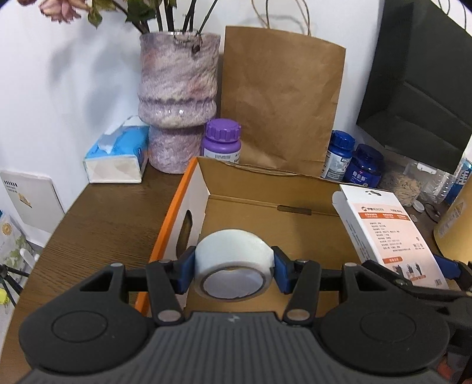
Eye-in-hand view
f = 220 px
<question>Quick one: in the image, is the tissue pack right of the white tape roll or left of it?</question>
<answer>left</answer>
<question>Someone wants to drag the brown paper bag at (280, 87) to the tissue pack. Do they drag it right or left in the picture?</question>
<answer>left</answer>
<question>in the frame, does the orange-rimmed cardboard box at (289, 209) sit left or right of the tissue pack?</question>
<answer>right</answer>
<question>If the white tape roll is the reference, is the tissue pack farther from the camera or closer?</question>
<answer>farther</answer>
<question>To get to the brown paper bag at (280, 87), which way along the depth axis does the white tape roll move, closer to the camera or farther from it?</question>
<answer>farther</answer>
